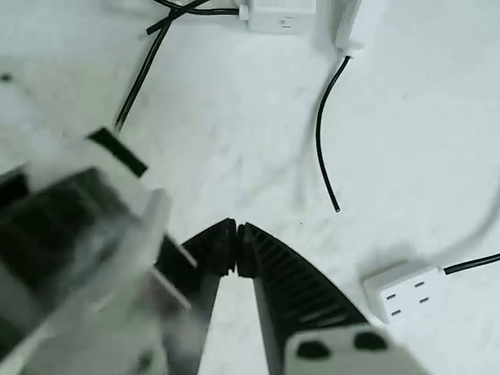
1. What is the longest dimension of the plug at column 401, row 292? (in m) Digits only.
0.057
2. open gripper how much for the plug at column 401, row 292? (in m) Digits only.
0.035
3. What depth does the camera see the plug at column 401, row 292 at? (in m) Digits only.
0.258
